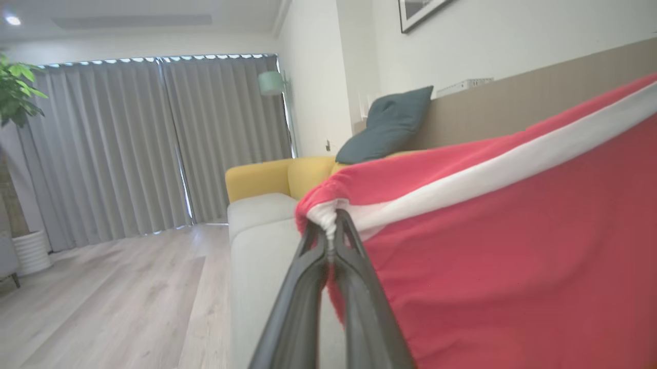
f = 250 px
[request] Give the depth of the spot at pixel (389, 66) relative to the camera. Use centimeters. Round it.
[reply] 171 cm
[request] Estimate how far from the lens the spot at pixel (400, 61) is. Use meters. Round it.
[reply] 1.59 m
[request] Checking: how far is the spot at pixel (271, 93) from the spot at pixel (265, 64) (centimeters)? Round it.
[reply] 72 cm
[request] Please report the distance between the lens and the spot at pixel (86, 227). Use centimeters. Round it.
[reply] 285 cm
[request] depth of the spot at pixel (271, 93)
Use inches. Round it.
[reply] 118 in
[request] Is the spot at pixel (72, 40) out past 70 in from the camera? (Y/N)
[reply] Y
